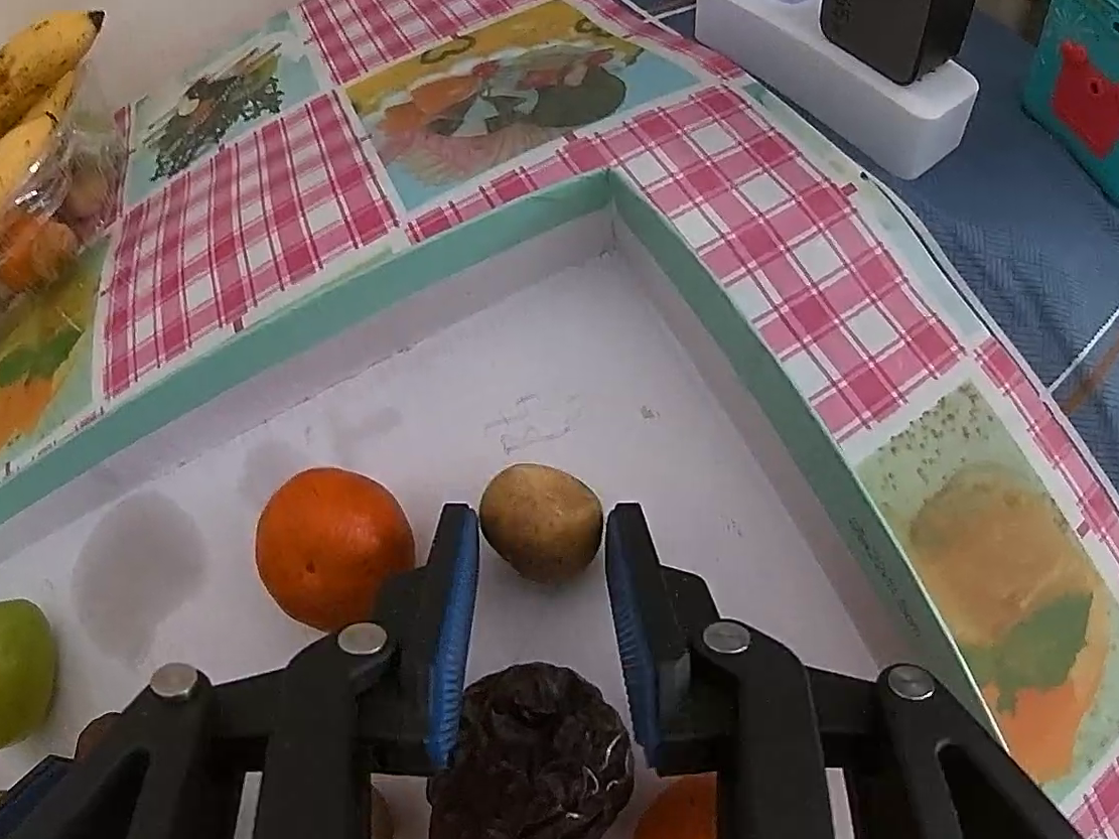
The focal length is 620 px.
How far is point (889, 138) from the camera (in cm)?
16.8
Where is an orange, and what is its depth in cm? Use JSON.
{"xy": [334, 533], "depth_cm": 11.2}
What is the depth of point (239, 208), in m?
0.208
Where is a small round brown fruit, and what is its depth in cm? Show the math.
Location: (541, 519)
Edges: (494, 476), (590, 563)
Apparent span = √((590 - 494)² + (563 - 476)²) = 130 px
Real span ≈ 2.6 cm
Distance from the camera = focal length · real span / apparent span = 620 · 2.6 / 130 = 12.4 cm
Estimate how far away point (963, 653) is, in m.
0.105
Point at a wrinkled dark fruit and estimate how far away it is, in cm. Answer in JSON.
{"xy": [536, 783], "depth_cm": 8.3}
